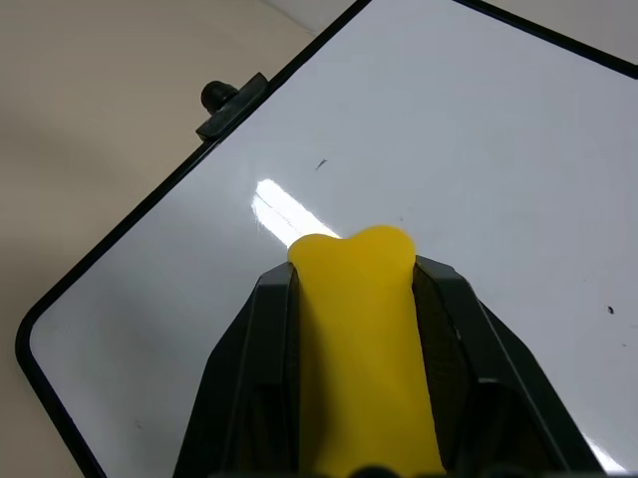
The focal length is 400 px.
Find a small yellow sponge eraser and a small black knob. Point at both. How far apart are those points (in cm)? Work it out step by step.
Small yellow sponge eraser: at (364, 410), depth: about 8.3 cm
Small black knob: at (215, 94), depth: about 14.2 cm
Gap across the image: about 10.0 cm
Depth gap = 14.2 - 8.3 = 5.9 cm
Total distance = sqrt(gap across the image^2 + depth gap^2) = sqrt(10.0^2 + 5.9^2) = 11.6 cm
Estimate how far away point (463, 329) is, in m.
0.068
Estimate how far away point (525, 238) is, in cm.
11.3
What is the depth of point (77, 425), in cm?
10.8
